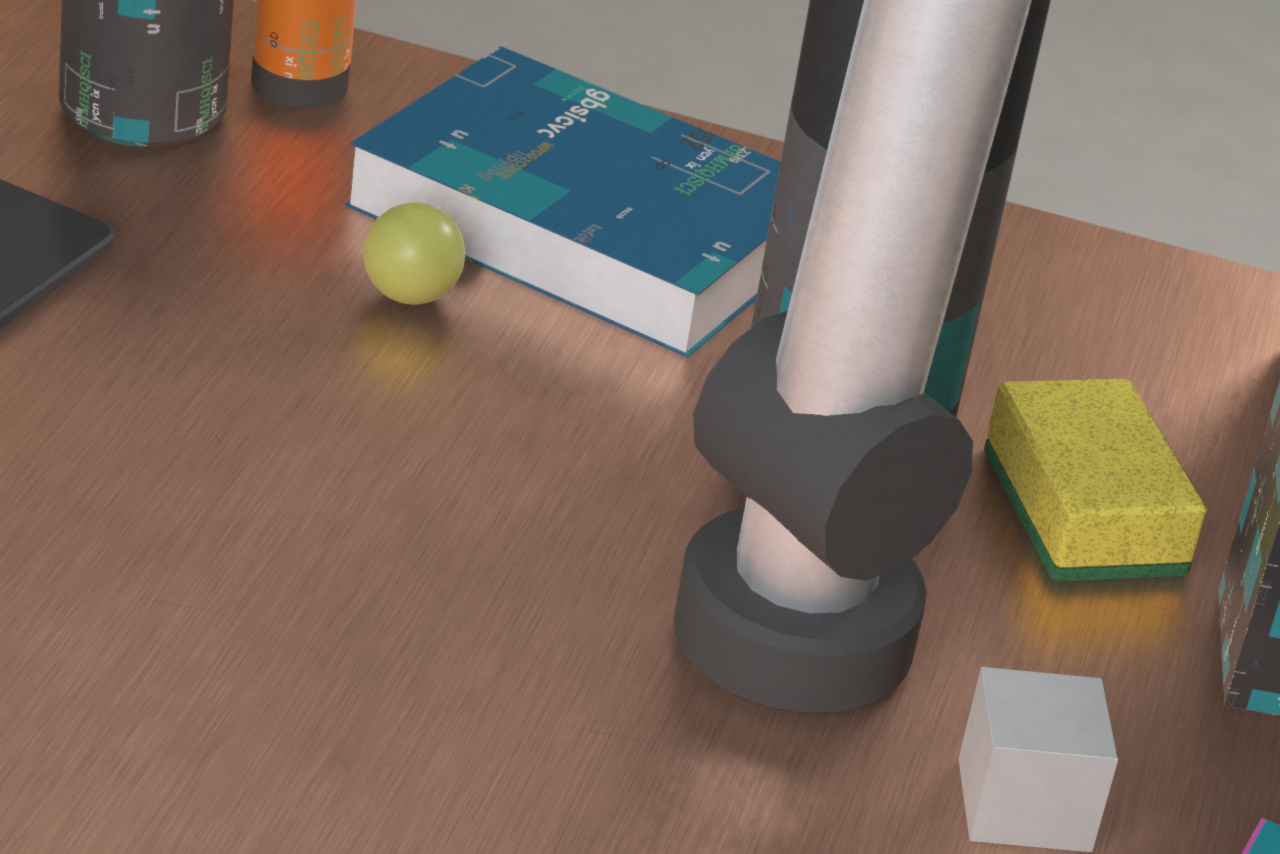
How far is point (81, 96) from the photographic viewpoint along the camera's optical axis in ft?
4.736

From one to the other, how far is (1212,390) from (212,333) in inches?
16.85

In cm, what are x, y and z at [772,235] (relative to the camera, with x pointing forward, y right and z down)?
(126.6, 5.1, -7.4)

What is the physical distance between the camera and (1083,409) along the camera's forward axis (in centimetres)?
131.7

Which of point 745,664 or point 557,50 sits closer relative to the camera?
point 745,664

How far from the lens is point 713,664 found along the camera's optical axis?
1.189 meters

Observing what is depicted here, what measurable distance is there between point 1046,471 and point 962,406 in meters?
0.097

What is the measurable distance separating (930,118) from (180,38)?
18.24 inches

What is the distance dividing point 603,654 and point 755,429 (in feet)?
0.367

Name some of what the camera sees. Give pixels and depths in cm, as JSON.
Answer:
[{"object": "ball", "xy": [414, 253], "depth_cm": 135.1}, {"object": "block", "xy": [1037, 759], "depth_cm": 112.3}]

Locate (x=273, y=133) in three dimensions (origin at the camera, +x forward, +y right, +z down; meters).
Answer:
(1.480, -0.166, -0.133)

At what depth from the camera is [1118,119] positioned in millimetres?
2892

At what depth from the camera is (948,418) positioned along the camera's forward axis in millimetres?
1141

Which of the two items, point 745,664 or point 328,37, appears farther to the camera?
point 328,37

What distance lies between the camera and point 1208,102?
115.78 inches

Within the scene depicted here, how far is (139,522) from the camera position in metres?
1.232

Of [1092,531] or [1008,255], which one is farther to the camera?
[1008,255]

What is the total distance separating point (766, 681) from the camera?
117.9cm
